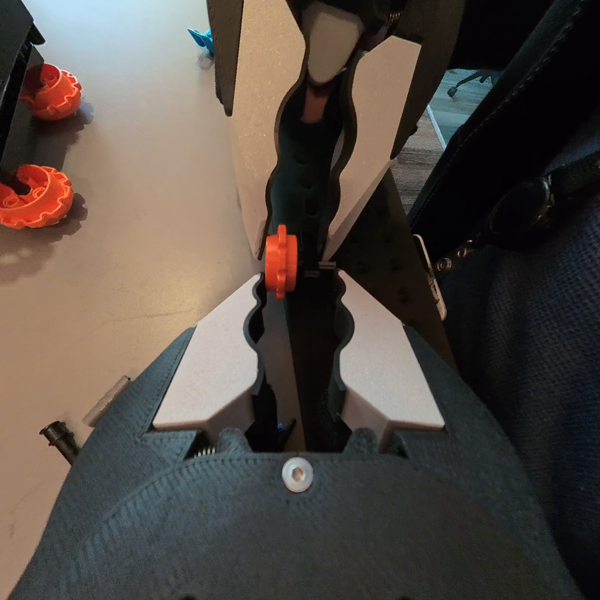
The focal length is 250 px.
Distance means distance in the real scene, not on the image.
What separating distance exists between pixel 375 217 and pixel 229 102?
112 millimetres

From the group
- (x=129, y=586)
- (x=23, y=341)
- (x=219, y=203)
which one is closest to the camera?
(x=129, y=586)

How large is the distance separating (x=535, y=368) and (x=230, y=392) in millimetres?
151

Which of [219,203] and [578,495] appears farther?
[219,203]

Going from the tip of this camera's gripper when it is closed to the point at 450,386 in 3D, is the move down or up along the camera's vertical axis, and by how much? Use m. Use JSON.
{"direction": "down", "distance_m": 0.040}

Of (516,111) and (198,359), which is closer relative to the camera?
(198,359)

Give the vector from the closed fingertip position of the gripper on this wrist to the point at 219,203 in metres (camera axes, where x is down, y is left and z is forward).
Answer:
(-0.052, 0.056, 0.023)

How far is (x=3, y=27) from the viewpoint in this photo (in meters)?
0.125

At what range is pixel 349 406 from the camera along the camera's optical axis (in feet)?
0.227

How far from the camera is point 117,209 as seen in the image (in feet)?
0.515

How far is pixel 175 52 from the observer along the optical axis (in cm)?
21.1

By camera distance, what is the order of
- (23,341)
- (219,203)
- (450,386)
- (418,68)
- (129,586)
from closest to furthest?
(129,586), (450,386), (418,68), (23,341), (219,203)

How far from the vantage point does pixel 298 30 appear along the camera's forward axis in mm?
95

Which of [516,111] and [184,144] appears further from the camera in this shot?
[184,144]

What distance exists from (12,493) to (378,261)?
21.1 cm

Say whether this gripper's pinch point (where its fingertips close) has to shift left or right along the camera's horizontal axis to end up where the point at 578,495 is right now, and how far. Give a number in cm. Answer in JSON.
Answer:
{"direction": "right", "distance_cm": 12.4}

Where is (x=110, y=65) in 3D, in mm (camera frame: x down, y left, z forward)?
(-178, 144, 191)

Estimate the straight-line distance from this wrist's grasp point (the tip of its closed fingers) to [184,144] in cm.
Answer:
13.3

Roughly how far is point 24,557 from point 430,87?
25.5 cm

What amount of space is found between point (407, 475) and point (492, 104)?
0.196 m

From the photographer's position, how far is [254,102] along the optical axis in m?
0.102

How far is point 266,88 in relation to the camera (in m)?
0.101

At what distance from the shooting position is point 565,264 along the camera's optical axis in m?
0.118

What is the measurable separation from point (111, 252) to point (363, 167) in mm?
147

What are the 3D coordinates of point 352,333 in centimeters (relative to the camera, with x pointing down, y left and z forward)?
(1.2, -1.9, 9.0)

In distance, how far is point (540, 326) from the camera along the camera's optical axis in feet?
0.416

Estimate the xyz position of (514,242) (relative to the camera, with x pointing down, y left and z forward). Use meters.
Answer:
(-0.031, -0.115, 0.135)
